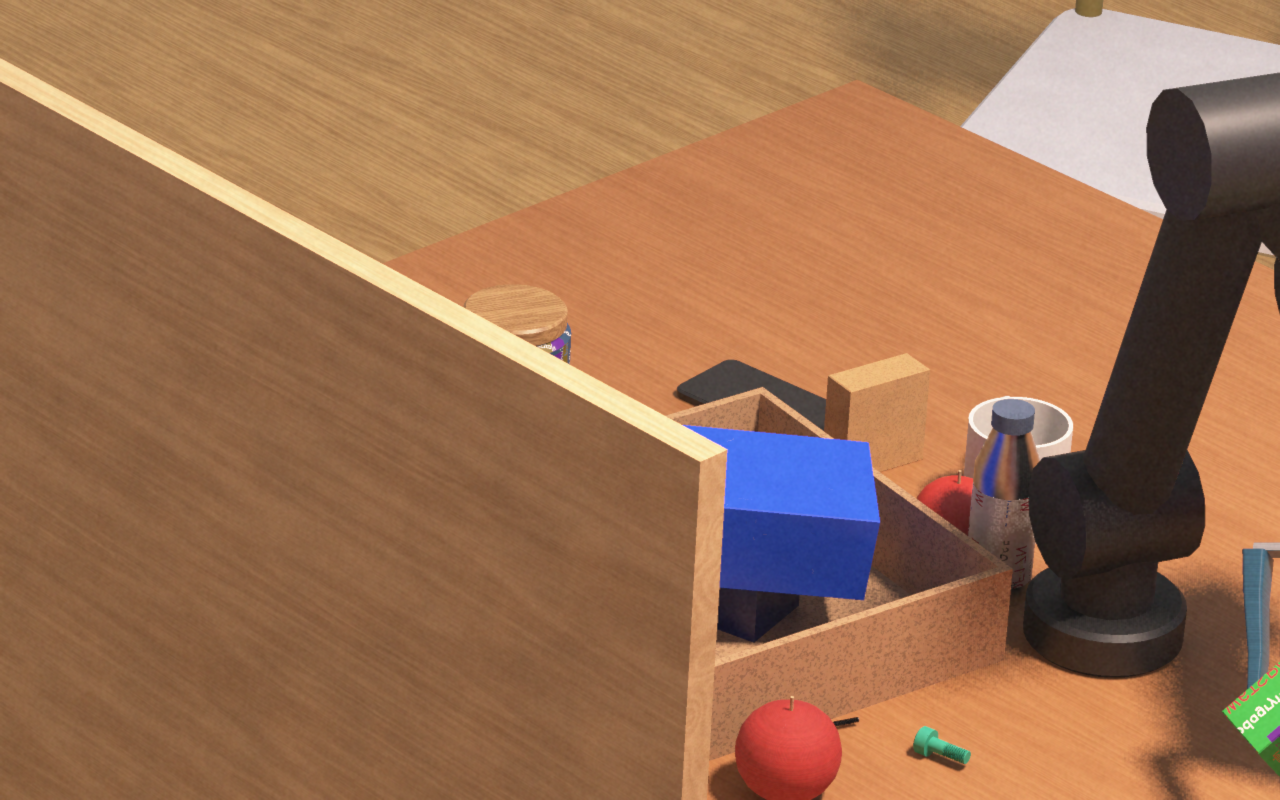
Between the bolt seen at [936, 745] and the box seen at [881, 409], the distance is 0.39m.
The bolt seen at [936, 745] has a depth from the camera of 3.09m.
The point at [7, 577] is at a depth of 2.94m.
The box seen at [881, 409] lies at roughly 3.41m from the camera.
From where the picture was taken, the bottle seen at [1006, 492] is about 3.23m away.
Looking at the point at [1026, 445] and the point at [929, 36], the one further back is the point at [929, 36].
